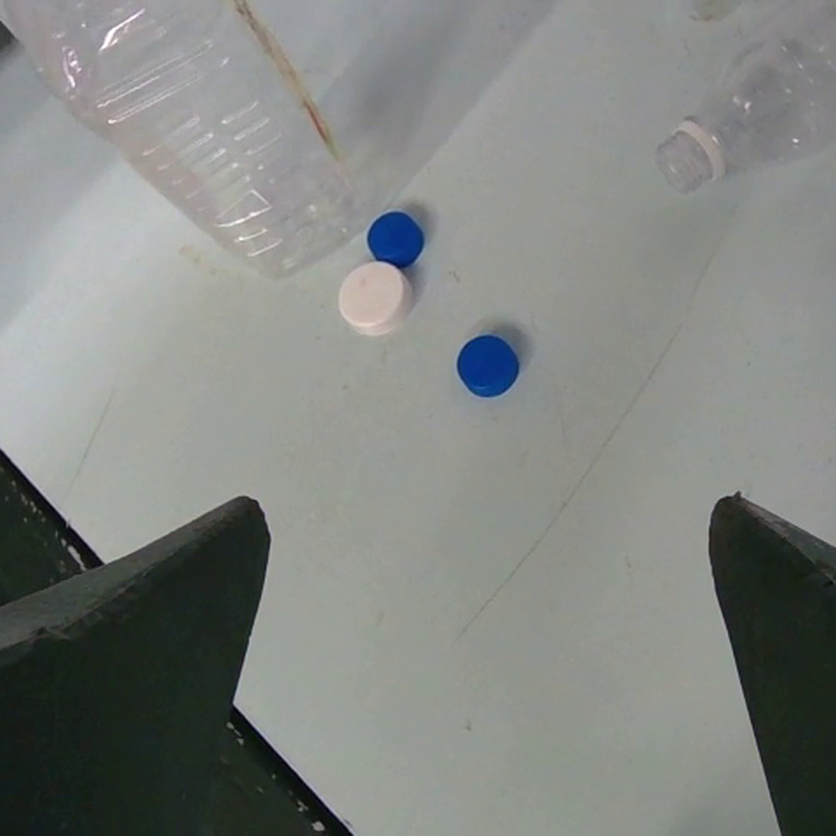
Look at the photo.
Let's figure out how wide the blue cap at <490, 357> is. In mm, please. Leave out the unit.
32
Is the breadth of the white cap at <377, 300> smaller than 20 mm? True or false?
False.
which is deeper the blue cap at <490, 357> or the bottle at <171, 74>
blue cap
